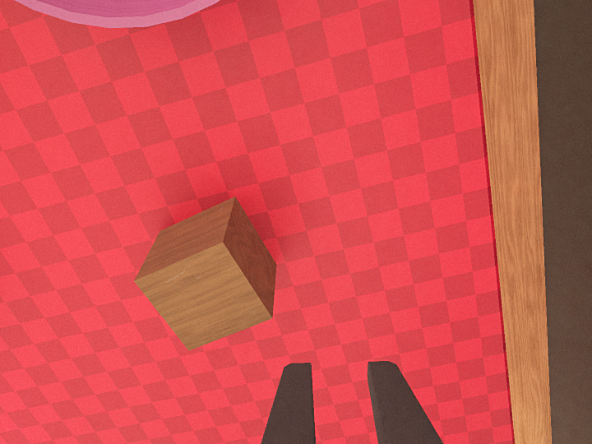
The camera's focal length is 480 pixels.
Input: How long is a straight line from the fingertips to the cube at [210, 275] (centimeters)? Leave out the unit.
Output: 8.3
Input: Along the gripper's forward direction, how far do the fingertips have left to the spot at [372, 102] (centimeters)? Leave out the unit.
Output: 10.7
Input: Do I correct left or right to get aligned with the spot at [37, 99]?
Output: left
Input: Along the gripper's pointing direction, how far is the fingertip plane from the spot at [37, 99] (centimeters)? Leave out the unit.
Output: 10.9
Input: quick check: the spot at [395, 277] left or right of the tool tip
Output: right
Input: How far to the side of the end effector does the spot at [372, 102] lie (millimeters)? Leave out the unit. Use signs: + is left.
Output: -21
